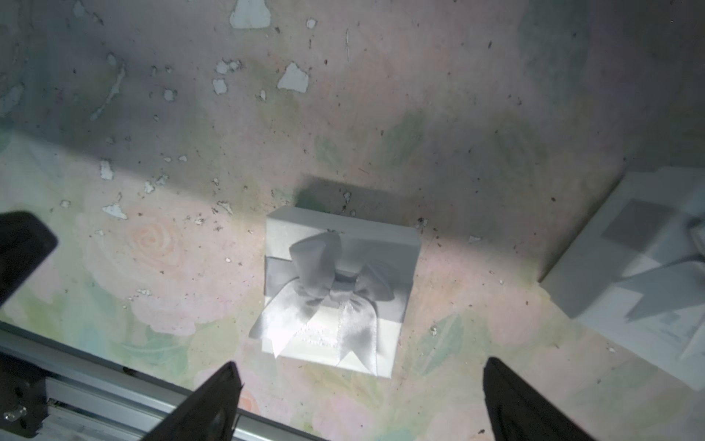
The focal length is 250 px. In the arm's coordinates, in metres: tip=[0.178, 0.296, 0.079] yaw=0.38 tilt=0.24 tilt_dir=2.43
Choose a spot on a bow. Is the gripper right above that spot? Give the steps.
Bow: at (356, 291)
Spot straight below the gripper: (363, 326)
Offset right in the image ~ -0.004 m
Offset up in the image ~ 0.018 m
Image right, in the arm's axes = (cos(yaw), sin(yaw)) = (cos(0.38), sin(0.38)) = (0.929, 0.371)
Image up, in the arm's axes = (-sin(yaw), cos(yaw)) = (-0.371, 0.929)
Move = offset right * image right + offset up * image up = -0.004 * (0.929, 0.371) + 0.018 * (-0.371, 0.929) = (-0.010, 0.015) m
Target = tip + move = (0.178, 0.296) + (-0.010, 0.015) = (0.168, 0.311) m
Length of the move = sqrt((-0.010)**2 + 0.015**2) = 0.018 m
Lined up (within 0.02 m)? 0.018 < 0.02, so yes
